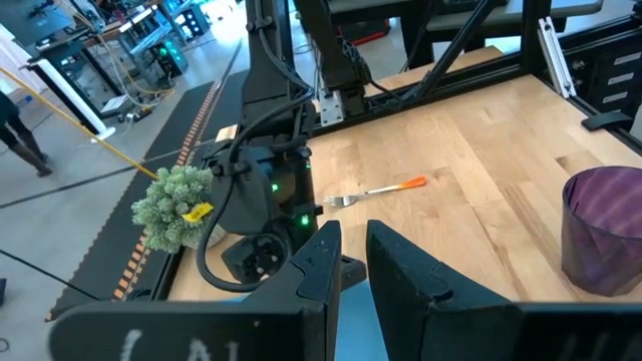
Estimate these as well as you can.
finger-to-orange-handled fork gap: 43.6 cm
